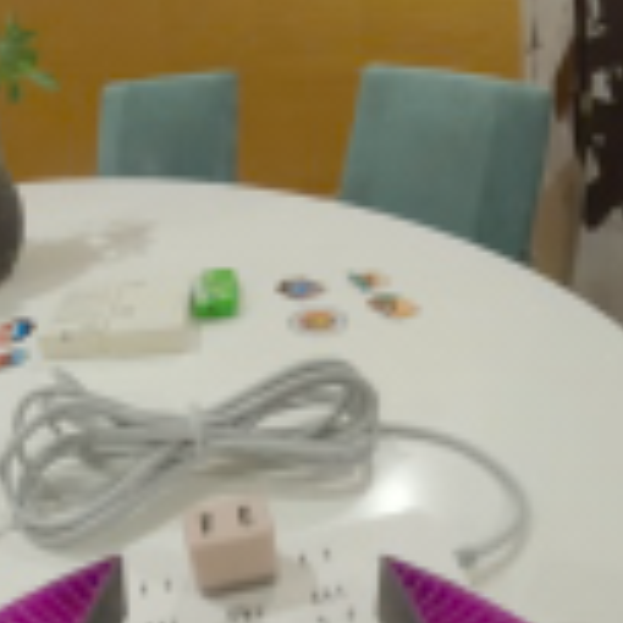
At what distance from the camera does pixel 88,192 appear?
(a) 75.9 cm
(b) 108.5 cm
b
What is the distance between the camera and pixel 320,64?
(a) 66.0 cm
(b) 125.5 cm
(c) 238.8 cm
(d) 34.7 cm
c
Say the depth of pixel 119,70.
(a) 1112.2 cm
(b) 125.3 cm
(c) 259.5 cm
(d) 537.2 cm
c
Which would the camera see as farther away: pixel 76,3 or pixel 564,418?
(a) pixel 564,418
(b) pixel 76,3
b
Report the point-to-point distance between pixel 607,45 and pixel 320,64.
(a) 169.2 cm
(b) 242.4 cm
a
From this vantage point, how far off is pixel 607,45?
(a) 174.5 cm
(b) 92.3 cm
b
